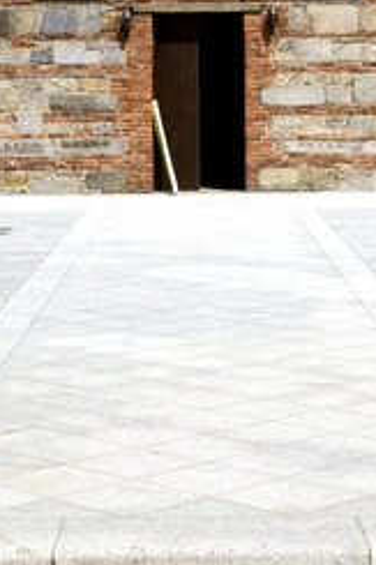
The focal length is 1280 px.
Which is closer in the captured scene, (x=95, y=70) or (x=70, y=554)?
(x=70, y=554)

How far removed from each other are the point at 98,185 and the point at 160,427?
13915 millimetres

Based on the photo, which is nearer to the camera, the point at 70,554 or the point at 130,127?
the point at 70,554

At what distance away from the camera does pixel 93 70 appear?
64.4ft

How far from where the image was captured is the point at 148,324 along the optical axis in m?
9.02

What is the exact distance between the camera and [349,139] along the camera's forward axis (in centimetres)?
1970

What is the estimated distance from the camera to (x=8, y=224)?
15848mm

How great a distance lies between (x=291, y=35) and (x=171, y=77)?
6.59 feet

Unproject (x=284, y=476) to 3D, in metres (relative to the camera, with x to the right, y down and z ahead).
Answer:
(0.40, 0.80, 5.44)

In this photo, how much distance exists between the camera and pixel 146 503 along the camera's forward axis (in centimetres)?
511

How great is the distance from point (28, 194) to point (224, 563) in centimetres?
1576

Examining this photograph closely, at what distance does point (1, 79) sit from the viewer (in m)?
19.6

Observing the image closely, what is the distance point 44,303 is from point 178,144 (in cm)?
1065

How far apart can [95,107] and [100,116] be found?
6.3 inches

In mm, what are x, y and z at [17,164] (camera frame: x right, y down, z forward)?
(-2651, -1826, 19867)

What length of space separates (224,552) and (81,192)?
616 inches

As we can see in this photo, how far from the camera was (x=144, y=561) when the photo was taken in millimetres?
4543

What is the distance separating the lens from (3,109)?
64.6 feet

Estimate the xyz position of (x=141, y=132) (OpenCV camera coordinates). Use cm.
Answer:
(-72, -232, 1976)

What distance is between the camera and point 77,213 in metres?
17.2
